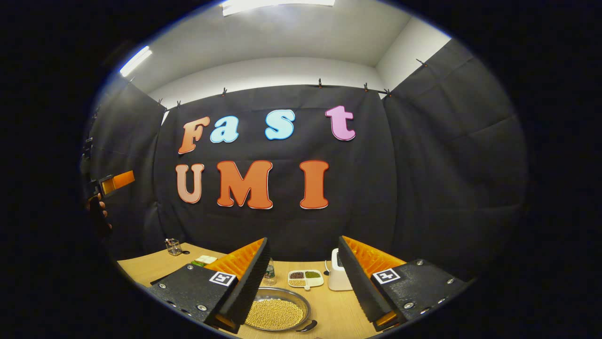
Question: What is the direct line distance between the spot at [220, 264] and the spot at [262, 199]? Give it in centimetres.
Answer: 62.5 centimetres.

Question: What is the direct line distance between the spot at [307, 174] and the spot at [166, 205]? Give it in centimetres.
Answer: 90.7 centimetres.

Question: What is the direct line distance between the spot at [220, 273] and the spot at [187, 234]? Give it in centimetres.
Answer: 93.6 centimetres.

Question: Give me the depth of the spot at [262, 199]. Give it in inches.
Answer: 27.8 inches.

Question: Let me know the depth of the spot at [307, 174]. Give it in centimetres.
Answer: 71.2 centimetres.

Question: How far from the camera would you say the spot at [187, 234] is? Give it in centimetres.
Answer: 71.9 centimetres.

